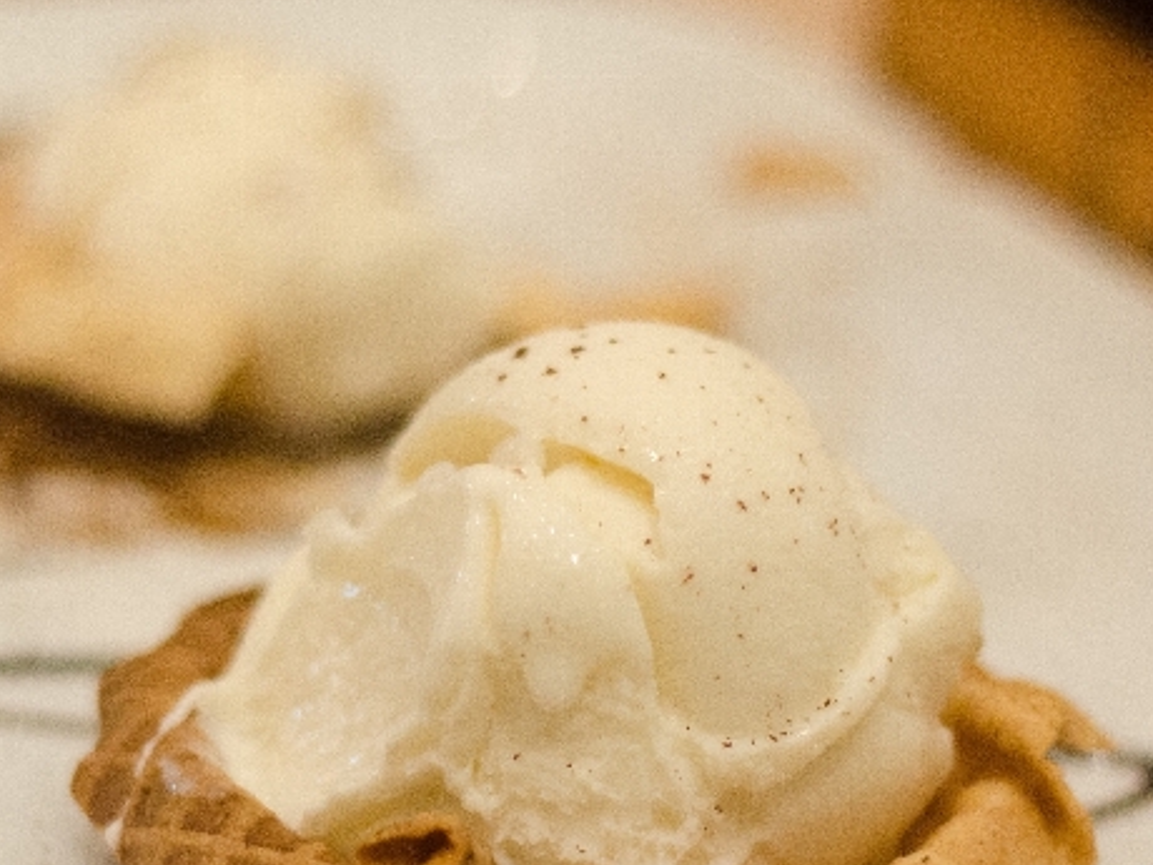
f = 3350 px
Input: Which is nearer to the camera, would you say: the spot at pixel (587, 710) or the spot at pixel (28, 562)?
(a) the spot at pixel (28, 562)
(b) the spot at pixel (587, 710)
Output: b
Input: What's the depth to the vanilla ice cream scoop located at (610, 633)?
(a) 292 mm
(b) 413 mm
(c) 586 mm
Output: a
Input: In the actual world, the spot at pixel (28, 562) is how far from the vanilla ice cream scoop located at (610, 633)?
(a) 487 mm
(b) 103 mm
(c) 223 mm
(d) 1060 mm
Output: b
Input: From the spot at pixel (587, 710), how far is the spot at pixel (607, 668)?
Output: 4 mm
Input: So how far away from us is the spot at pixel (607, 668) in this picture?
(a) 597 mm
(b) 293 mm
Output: b
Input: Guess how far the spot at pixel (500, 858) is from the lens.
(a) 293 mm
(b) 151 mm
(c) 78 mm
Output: a
